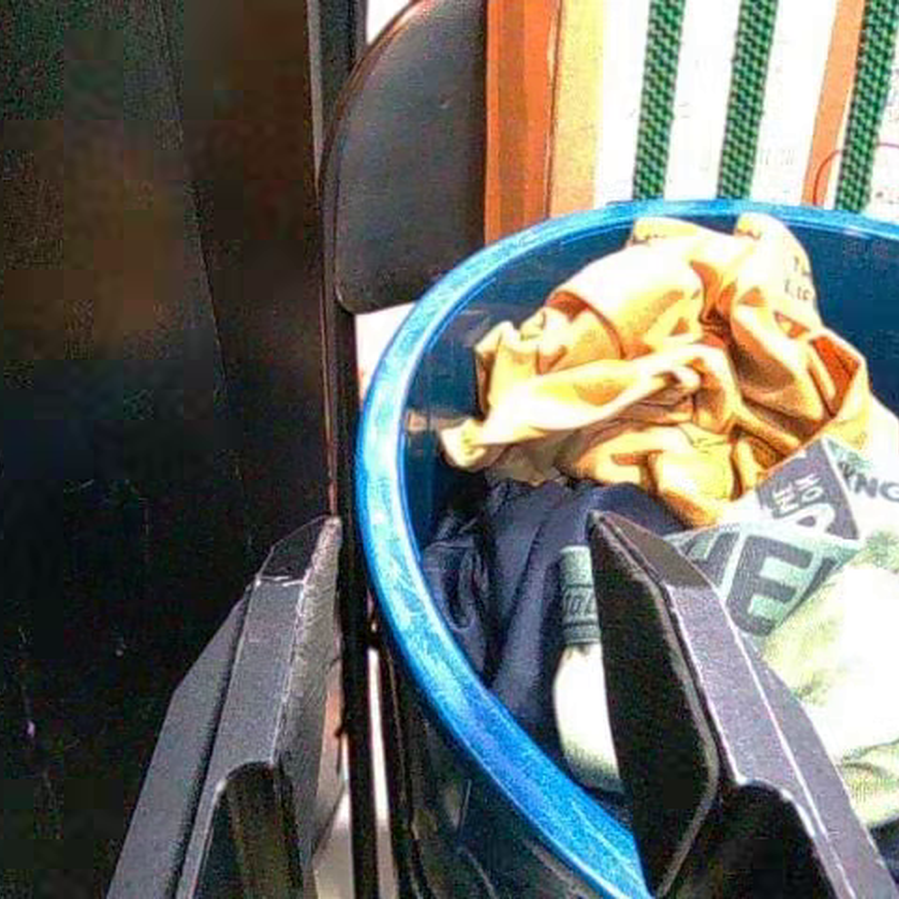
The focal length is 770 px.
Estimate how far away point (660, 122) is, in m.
0.333
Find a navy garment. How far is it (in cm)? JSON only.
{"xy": [489, 560], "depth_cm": 28.4}
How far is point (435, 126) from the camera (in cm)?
40.3
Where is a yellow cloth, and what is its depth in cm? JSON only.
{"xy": [682, 366], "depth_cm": 27.9}
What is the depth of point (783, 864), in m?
0.064
